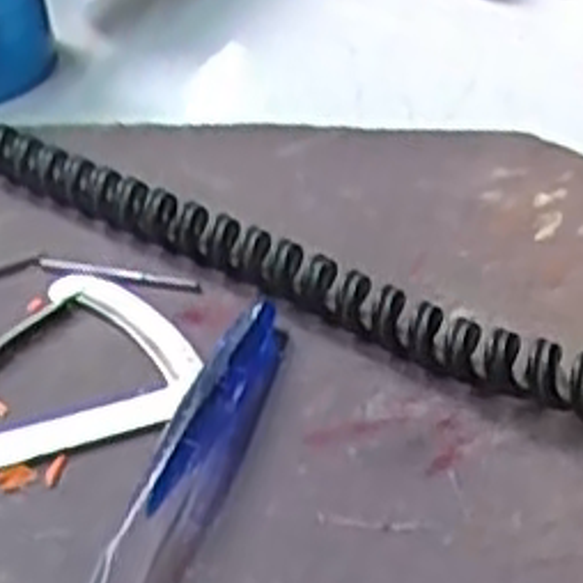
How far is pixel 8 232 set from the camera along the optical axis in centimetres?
34.8

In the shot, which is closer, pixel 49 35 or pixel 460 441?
pixel 460 441

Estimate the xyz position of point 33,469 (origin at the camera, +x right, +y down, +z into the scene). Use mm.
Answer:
(-56, 39, 275)

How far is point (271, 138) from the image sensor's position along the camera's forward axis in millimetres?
372

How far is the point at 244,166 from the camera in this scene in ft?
1.18

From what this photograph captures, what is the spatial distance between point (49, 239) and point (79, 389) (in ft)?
0.20

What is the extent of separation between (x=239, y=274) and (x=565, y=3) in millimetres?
180

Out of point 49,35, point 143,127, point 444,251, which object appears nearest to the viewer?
point 444,251

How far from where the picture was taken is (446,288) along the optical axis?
0.31m

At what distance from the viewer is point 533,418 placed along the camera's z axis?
0.893 feet

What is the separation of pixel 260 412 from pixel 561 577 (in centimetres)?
7.9

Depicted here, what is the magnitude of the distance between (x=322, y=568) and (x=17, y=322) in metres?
0.11

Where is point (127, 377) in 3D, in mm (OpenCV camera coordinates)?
(-38, 20, 297)

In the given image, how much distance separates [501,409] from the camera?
0.28 meters

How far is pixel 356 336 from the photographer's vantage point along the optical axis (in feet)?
0.98

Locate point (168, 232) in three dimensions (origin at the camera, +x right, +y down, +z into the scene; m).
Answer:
(-0.032, -0.015, 0.330)

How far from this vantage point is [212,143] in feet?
1.22

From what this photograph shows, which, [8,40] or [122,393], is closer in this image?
[122,393]

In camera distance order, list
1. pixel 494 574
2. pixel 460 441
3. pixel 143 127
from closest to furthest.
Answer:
pixel 494 574 < pixel 460 441 < pixel 143 127

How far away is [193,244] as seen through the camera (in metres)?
0.33

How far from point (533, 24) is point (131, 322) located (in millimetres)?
190

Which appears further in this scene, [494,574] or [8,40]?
[8,40]
